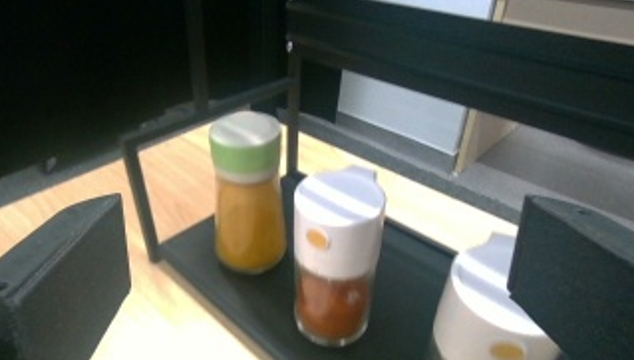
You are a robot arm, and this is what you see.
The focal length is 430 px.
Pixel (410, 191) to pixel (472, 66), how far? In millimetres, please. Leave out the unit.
255
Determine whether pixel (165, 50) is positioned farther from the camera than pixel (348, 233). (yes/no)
Yes.
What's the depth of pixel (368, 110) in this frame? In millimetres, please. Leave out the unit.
1983
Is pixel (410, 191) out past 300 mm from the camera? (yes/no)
Yes.
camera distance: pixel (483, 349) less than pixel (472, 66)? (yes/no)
Yes.
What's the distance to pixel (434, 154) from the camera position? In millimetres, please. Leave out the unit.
1865
